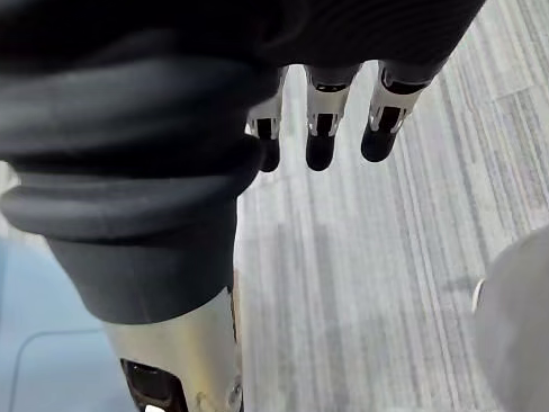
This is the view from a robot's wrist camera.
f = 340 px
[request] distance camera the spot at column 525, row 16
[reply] 58.6 cm
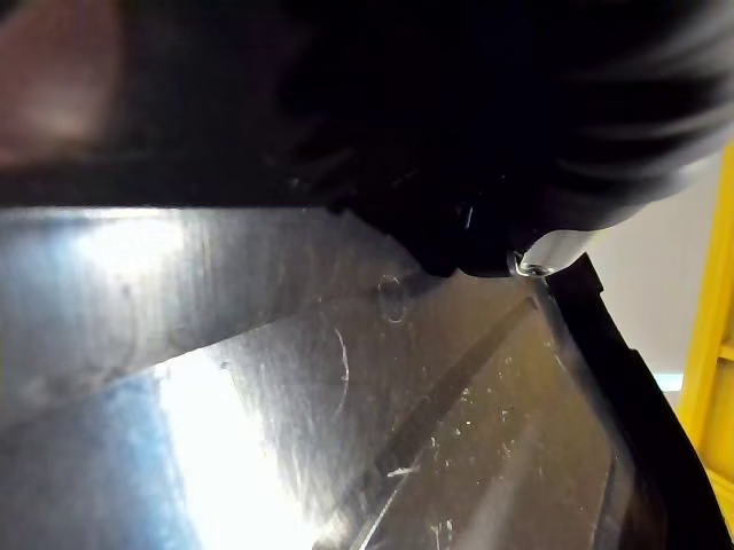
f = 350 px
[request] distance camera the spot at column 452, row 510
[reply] 8.2 cm
